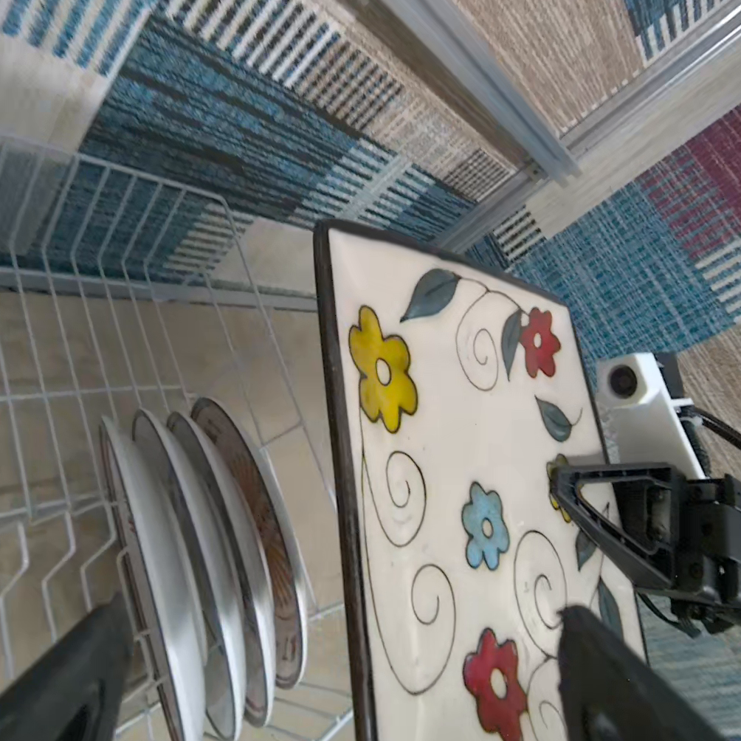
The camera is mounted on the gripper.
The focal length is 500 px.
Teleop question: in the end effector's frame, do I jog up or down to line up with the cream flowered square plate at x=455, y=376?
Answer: down
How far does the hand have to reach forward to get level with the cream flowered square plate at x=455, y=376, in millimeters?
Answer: 150 millimeters
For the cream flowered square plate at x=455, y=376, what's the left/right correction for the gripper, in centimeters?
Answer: 5.8 centimeters to the right
